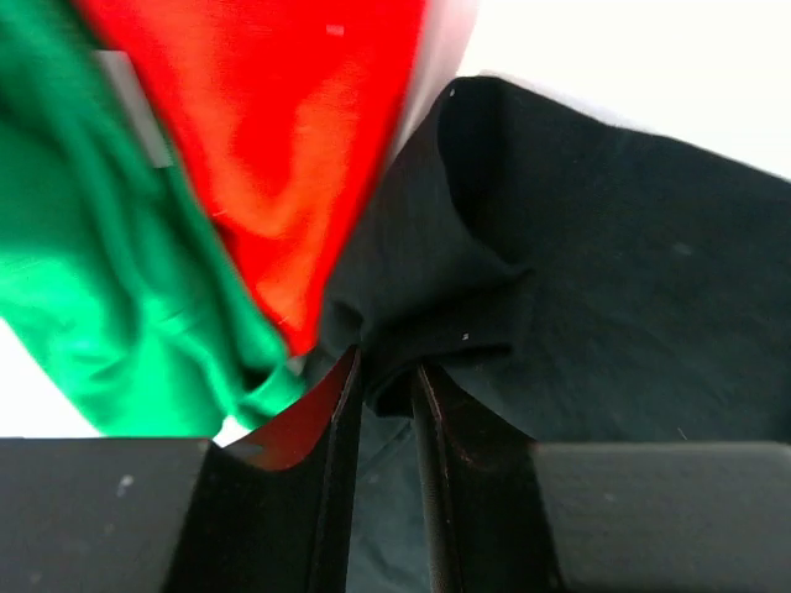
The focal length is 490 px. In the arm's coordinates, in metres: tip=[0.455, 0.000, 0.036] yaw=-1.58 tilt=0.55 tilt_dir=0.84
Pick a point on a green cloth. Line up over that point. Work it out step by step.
Green cloth: pixel (125, 297)
Where the gripper would land: (385, 358)
Error right in the picture: about -0.066 m
Error up in the picture: about 0.022 m
Picture right, in the arm's axes = (cos(yaw), sin(yaw)) = (cos(-1.58), sin(-1.58)) = (-0.009, -1.000)
Picture up, in the arm's axes = (-sin(yaw), cos(yaw)) = (1.000, -0.009)
Move = error right * picture right + error up * picture up = -0.066 * (-0.009, -1.000) + 0.022 * (1.000, -0.009) = (0.023, 0.066) m
Target = tip + move = (0.455, 0.000) + (0.023, 0.066) = (0.478, 0.066) m
Distance to move = sqrt(0.023^2 + 0.066^2) = 0.070 m
Lined up before moving (within 0.02 m)? 0.070 >= 0.02, so no
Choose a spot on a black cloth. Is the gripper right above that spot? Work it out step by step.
Black cloth: pixel (591, 271)
Where the gripper would land: (385, 358)
Error right in the picture: about 0.052 m
Error up in the picture: about 0.031 m
Picture right, in the arm's axes = (cos(yaw), sin(yaw)) = (cos(-1.58), sin(-1.58)) = (-0.009, -1.000)
Picture up, in the arm's axes = (-sin(yaw), cos(yaw)) = (1.000, -0.009)
Move = error right * picture right + error up * picture up = 0.052 * (-0.009, -1.000) + 0.031 * (1.000, -0.009) = (0.031, -0.052) m
Target = tip + move = (0.455, 0.000) + (0.031, -0.052) = (0.486, -0.052) m
Distance to move = sqrt(0.031^2 + (-0.052)^2) = 0.061 m
Lined up (within 0.02 m)? 0.061 >= 0.02, so no
